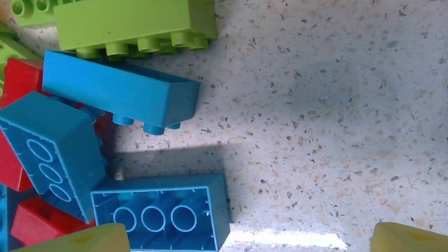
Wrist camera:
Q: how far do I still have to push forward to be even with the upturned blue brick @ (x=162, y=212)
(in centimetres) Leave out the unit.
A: 3.9
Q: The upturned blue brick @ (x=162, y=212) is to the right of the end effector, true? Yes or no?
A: no
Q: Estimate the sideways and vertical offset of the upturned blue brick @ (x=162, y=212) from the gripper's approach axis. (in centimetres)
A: left by 4.0, down by 2.5
